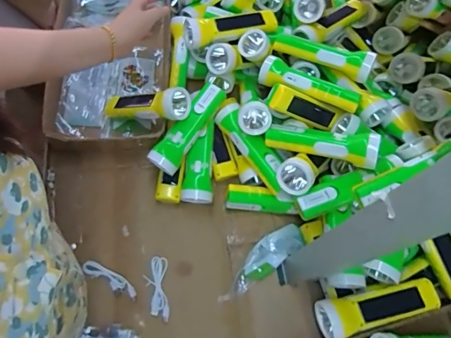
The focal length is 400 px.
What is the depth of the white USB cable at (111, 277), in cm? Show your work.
Edges: (83, 263), (136, 295)
Physical size: about 9.9 cm
Size in the image = sqrt((136 - 83)^2 + (295 - 263)^2) = 62 px
Distance = focal length * physical size / size in the image = 400 * 9.9 / 62 = 63.9 cm
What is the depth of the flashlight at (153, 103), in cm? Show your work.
Edges: (106, 104), (191, 104)
Physical size: about 15.1 cm
Size in the image = 191 - 106 = 85 px
Distance = focal length * physical size / size in the image = 400 * 15.1 / 85 = 71.1 cm
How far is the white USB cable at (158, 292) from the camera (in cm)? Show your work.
Edges: (161, 256), (164, 321)
Physical size: about 10.3 cm
Size in the image = sqrt((164 - 161)^2 + (321 - 256)^2) = 65 px
Distance = focal length * physical size / size in the image = 400 * 10.3 / 65 = 63.4 cm
